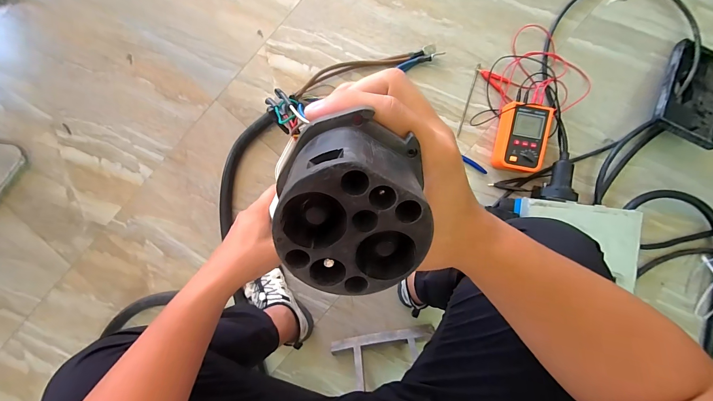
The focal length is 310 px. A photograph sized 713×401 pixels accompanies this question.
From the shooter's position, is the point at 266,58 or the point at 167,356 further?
the point at 266,58

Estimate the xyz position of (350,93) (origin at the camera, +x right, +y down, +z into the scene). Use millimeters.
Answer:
(-3, -52, 149)

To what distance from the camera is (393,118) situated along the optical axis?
149 mm

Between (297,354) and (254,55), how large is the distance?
0.826 m

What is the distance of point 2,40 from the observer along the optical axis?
897 mm

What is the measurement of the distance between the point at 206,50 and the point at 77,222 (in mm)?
611

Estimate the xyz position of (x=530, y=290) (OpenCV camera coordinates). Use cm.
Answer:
(12.1, 6.2, 21.3)

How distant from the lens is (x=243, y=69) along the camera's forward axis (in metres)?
0.842

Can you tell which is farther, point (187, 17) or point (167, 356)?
point (187, 17)

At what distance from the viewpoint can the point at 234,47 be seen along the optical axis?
0.840m

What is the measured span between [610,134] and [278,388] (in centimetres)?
96.2

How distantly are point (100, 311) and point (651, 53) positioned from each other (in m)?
1.657

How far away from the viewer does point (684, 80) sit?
78.1cm

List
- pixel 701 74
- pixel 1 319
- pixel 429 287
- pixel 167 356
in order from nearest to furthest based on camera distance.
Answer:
pixel 167 356, pixel 429 287, pixel 701 74, pixel 1 319

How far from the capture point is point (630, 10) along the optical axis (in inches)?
32.05

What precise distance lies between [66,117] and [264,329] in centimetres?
86.4

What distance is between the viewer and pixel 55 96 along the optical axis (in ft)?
2.904

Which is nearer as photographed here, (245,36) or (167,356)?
(167,356)

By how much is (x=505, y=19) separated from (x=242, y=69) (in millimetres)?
719

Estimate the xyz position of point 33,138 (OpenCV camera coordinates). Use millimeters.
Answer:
(-922, -178, 877)

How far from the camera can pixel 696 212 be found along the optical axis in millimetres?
783

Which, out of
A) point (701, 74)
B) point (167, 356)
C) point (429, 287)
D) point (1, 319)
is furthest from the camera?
point (1, 319)

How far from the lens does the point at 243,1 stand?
0.842 metres
